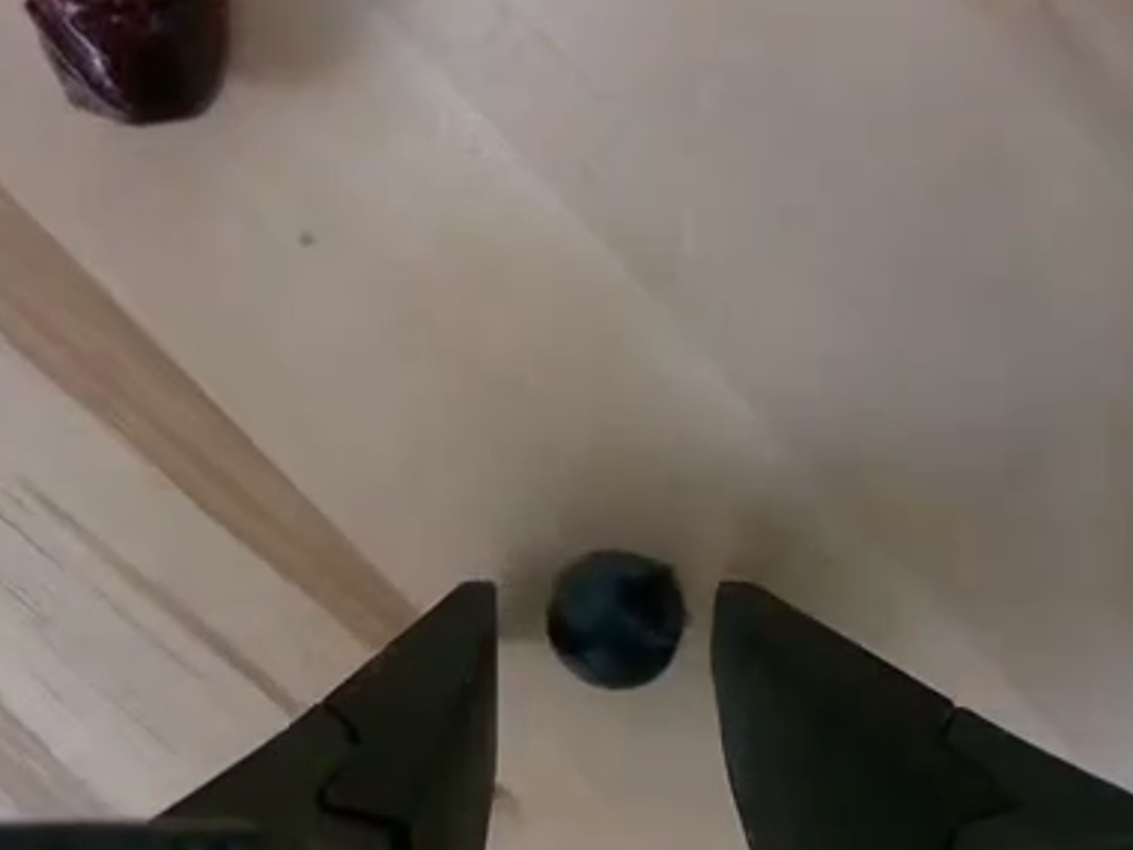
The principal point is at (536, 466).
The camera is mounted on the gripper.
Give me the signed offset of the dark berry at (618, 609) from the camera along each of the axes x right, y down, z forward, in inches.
(0.4, 0.6, 4.2)
